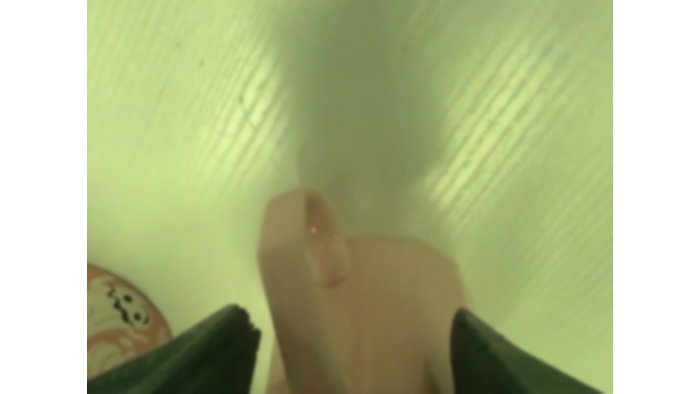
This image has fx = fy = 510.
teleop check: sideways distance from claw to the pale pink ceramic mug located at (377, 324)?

right by 0.8 centimeters

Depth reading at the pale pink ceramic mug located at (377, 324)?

roughly 15.5 centimeters

